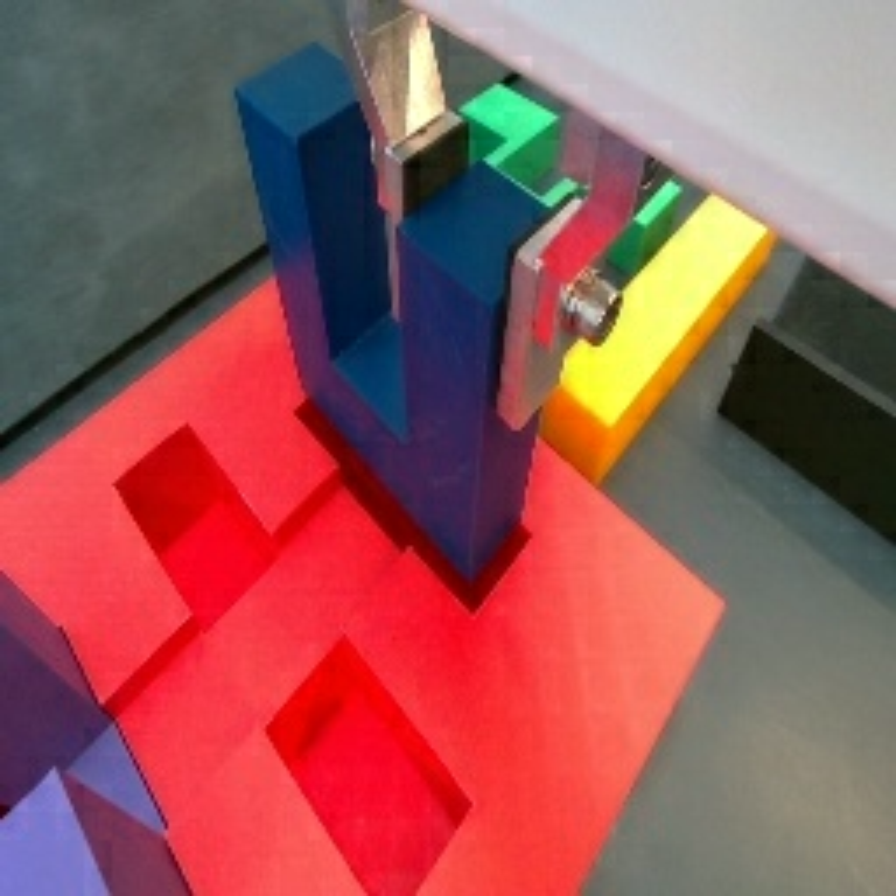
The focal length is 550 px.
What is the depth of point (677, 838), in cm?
20.4
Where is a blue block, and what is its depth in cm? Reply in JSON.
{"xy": [414, 397], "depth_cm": 16.7}
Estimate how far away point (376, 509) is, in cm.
22.3
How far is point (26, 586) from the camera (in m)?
0.197
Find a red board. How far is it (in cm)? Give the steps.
Location: (302, 701)
Edges: (29, 465), (618, 816)
Size in pixels = sqrt((618 - 29)^2 + (816 - 465)^2) = 686 px
Physical size: about 24.0 cm
Depth = focal length * physical size / size in pixels = 550 * 24.0 / 686 = 19.2 cm
